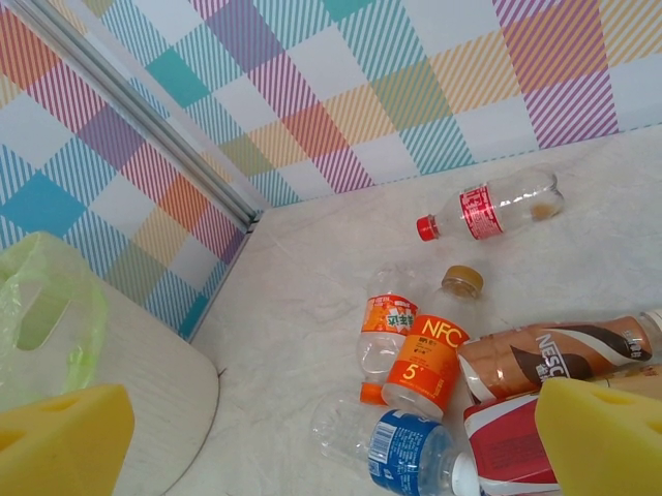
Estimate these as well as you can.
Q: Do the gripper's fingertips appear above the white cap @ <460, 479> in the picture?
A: yes
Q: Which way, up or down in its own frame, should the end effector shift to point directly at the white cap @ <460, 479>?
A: down
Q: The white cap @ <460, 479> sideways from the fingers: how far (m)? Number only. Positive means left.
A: -0.098
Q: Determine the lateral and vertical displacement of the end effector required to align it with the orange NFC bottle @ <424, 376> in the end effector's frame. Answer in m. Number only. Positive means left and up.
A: -0.084, -0.184
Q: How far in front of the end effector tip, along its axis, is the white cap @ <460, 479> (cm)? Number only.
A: 12.5
